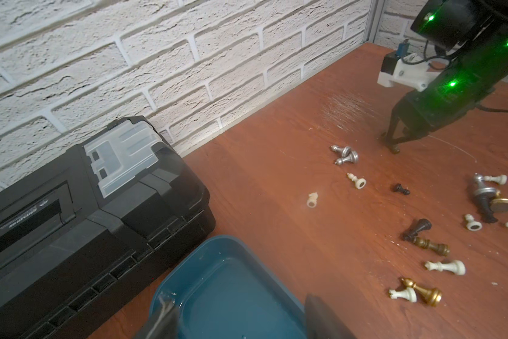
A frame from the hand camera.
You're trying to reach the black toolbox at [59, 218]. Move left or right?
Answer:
left
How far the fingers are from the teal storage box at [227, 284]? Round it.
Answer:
10 in
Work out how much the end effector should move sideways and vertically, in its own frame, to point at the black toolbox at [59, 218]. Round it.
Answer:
left by 9 in and down by 2 in
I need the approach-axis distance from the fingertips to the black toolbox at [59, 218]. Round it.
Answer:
6 in
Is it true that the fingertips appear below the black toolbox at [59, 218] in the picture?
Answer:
yes
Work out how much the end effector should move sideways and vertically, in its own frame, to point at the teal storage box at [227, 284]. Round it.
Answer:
left by 1 in and down by 8 in
